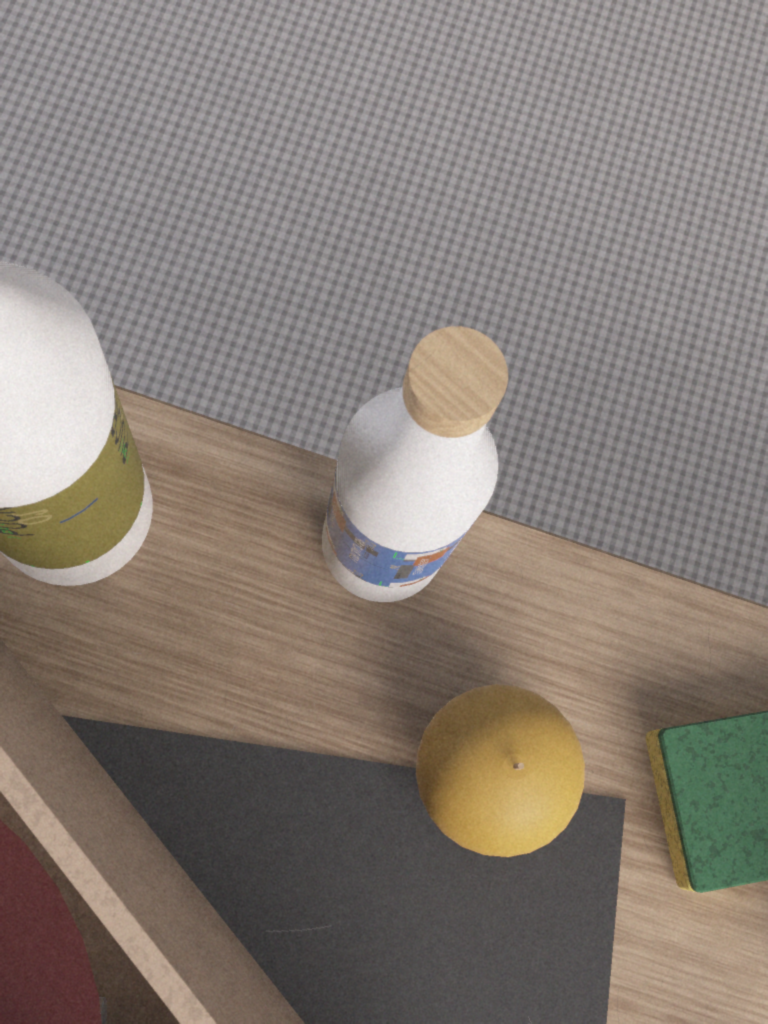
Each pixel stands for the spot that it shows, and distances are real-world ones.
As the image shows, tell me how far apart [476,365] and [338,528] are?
0.499 feet

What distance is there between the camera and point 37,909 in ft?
1.308

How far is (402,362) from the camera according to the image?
1.275m

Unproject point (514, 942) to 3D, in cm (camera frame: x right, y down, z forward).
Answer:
(5.9, 19.5, 53.5)

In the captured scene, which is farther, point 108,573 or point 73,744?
point 108,573

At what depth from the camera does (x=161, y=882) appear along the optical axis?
0.425m

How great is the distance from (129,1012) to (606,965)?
0.698 ft

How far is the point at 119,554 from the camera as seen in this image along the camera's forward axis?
0.539 metres

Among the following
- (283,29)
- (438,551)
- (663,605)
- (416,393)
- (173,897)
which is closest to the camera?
(416,393)

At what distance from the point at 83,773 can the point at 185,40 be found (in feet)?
3.613

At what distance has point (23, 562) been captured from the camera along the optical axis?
512 mm

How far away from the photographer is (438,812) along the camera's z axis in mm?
500

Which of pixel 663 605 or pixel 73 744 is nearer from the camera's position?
pixel 73 744

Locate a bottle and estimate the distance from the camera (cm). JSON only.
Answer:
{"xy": [415, 468], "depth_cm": 40.0}

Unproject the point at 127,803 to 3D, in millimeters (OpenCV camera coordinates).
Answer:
(-113, 128, 519)

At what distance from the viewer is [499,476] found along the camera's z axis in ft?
4.116

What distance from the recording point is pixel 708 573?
1.251 m

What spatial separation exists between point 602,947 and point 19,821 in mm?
269
